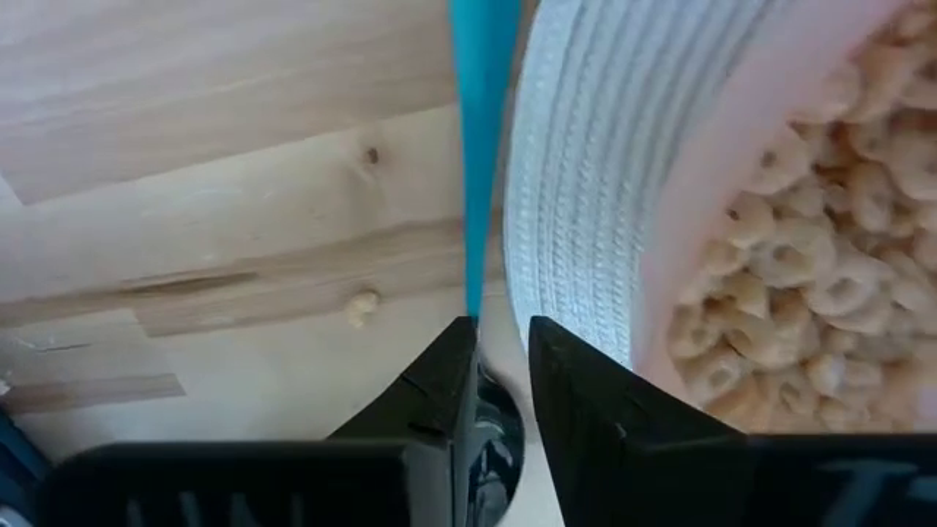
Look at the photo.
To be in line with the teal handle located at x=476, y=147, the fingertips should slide 0.8 cm to the left.
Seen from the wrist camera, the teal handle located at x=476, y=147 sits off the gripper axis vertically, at 3.9 cm up.
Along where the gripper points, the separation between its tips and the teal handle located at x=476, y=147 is 4.3 cm.
